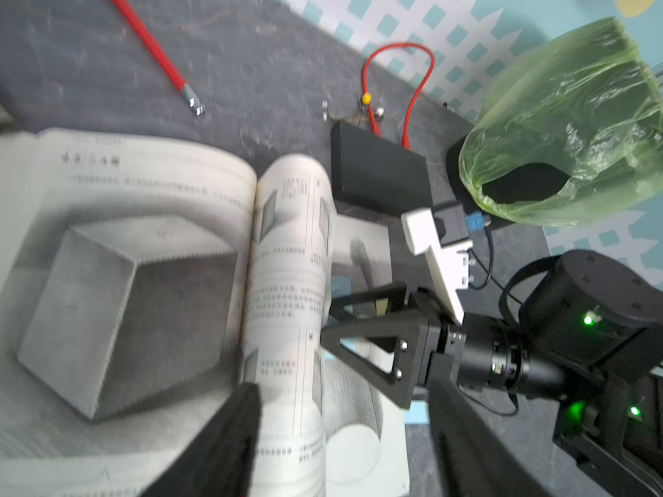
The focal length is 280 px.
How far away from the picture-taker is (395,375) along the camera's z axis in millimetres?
208

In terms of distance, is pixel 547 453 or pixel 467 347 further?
pixel 547 453

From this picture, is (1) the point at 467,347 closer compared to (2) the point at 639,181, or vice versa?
(1) the point at 467,347

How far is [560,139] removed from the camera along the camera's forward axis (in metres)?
0.309

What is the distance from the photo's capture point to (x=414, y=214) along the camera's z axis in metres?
0.216

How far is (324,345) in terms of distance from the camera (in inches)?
8.70

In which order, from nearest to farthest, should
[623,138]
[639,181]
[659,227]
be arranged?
[623,138], [639,181], [659,227]

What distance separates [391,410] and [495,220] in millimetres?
352

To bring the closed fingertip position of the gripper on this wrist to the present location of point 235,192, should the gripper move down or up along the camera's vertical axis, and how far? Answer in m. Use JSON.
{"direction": "up", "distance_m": 0.096}

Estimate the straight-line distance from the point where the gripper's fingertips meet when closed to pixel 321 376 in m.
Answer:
0.103

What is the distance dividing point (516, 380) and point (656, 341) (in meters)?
0.085

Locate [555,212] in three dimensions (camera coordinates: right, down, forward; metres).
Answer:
(0.331, -0.050, 0.399)

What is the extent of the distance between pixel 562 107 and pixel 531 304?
24.3cm

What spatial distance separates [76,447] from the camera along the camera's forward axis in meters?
0.181

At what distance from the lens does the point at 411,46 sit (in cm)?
50.3

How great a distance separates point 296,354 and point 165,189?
170 mm

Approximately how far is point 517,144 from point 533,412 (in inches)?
14.20

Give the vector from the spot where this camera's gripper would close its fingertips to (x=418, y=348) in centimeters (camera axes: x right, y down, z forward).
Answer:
(5.8, 1.8, 10.0)

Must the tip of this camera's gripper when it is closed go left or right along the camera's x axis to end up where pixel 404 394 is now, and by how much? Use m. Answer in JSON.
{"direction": "right", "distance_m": 0.050}

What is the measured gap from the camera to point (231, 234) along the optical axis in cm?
24.1

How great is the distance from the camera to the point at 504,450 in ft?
0.214

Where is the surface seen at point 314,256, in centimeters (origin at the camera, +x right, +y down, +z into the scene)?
(-1.2, 0.5, 20.9)

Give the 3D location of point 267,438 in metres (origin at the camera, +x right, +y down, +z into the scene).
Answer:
(-0.036, 0.100, 0.160)

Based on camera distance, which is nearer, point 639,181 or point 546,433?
point 639,181

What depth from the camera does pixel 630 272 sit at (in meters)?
0.179

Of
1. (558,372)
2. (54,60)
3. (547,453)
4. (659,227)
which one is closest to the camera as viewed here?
(558,372)

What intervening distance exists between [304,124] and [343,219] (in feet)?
0.432
